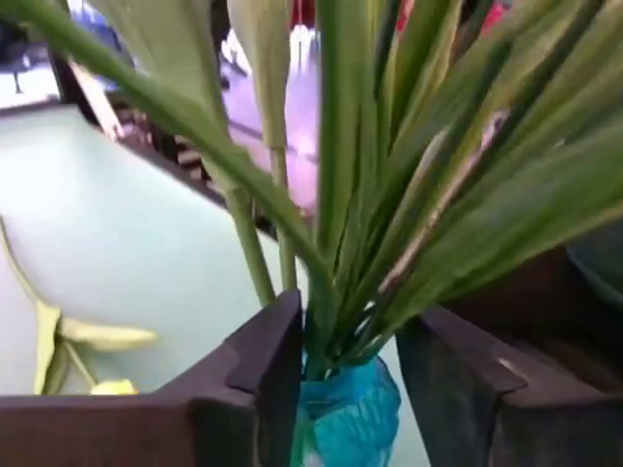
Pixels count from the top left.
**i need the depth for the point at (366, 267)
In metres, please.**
~0.097 metres

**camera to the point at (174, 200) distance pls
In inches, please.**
~17.6 inches

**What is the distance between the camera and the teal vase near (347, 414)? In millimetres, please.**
~106 millimetres

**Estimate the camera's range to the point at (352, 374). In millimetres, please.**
~107 millimetres

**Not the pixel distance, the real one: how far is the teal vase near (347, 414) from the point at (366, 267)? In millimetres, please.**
~40 millimetres

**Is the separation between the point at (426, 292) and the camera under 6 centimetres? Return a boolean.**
false

